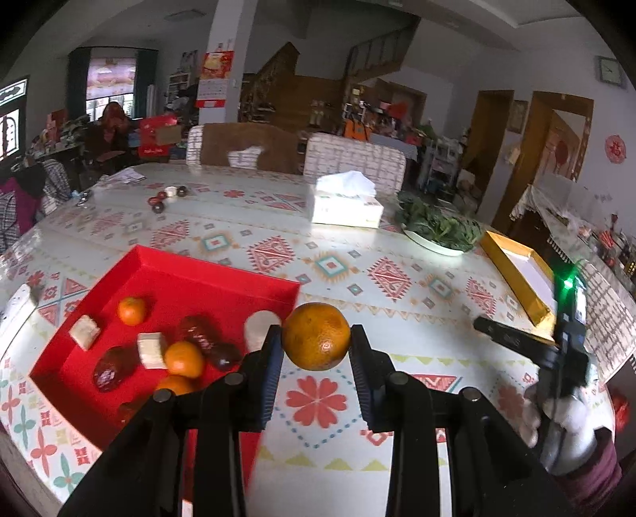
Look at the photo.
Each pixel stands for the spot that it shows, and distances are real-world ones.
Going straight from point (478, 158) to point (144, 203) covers 3.96 m.
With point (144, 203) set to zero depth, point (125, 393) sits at -0.29 m.
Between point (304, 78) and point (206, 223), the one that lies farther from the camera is point (304, 78).
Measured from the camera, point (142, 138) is 1.88 m away.
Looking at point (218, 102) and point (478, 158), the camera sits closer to point (218, 102).
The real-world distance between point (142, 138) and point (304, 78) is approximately 2.76 m.
